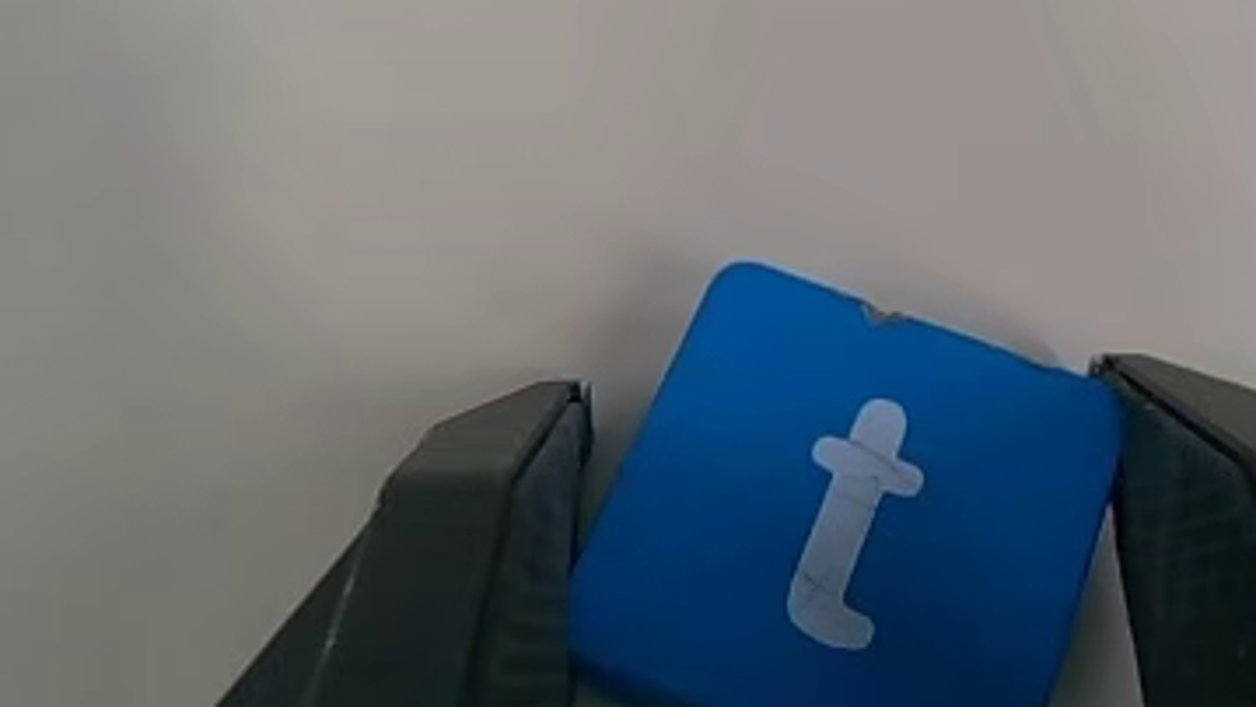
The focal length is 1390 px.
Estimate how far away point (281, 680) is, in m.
0.066
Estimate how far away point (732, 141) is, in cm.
12.1
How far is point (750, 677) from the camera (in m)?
0.088
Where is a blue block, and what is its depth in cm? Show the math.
Position in the image: (841, 554)
Endpoints: (625, 470), (1071, 623)
Span in the image = sqrt((1071 - 625)**2 + (623 - 470)**2) = 472 px
Physical span ~ 3.2 cm
Depth = focal length * physical span / span in the image = 1390 * 3.2 / 472 = 9.4 cm
